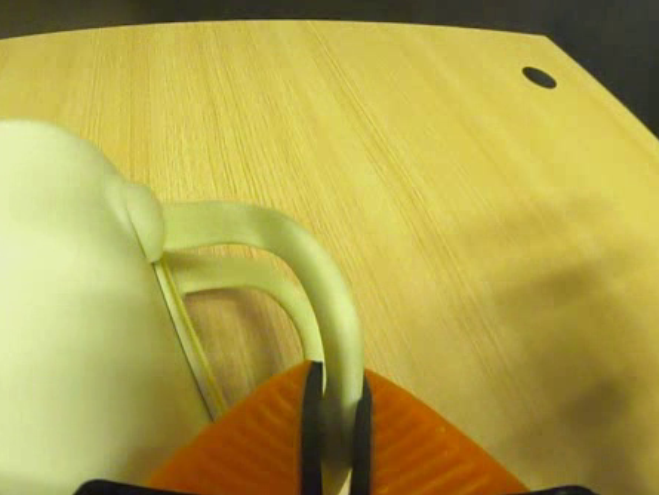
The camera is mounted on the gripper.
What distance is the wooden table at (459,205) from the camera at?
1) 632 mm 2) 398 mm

2

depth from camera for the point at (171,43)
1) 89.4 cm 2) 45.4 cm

2

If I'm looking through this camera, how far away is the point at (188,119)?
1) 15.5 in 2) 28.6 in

1

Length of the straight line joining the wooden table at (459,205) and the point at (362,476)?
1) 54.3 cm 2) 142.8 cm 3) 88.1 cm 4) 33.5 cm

4

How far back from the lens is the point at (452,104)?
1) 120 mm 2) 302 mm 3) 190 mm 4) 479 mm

4

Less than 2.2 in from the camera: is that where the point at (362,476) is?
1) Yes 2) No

2

